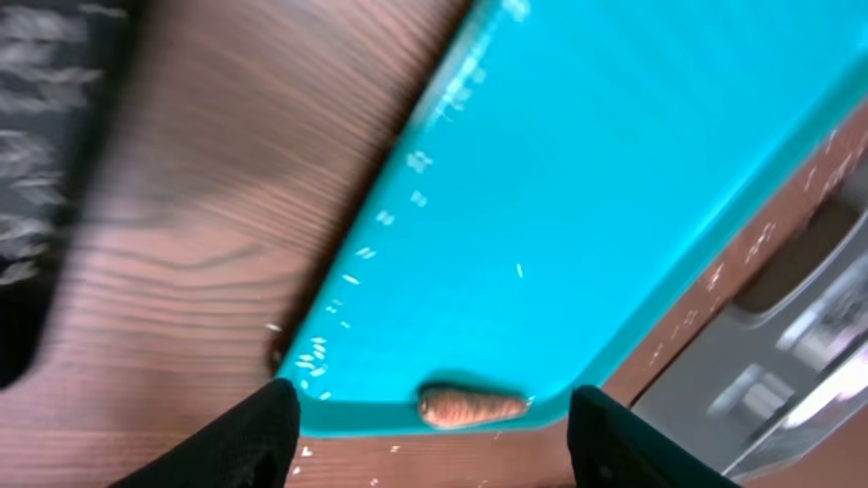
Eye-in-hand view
You're trying to reach the teal tray seen at 619,119. Move left or right?
Answer: right
How far is it, along the gripper's heading, from the fingertips to the teal tray seen at 619,119? Use inches. No need to be exact.
Answer: 7
